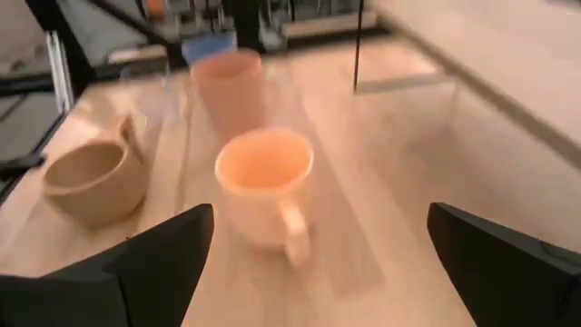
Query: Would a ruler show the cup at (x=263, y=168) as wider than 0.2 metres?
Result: No
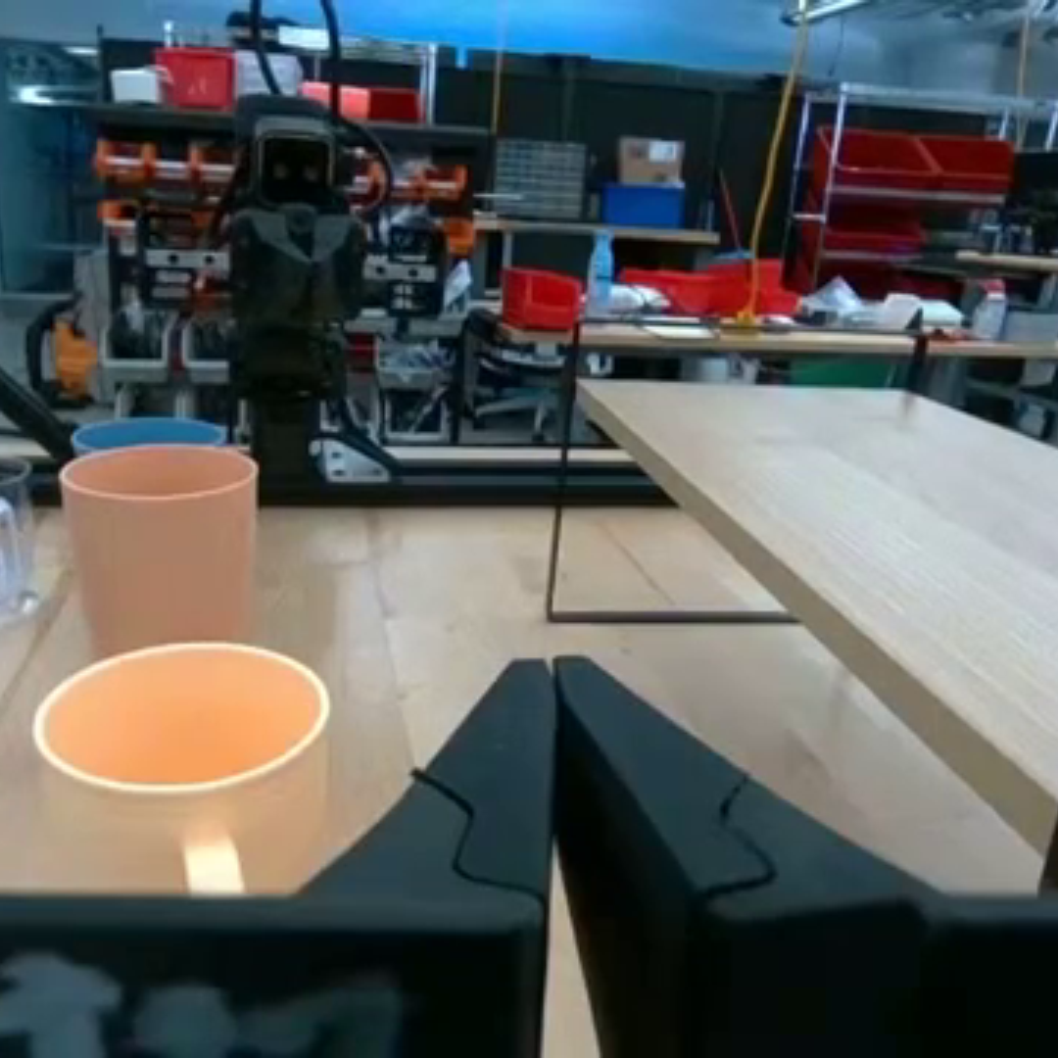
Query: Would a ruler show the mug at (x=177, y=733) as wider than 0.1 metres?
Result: No
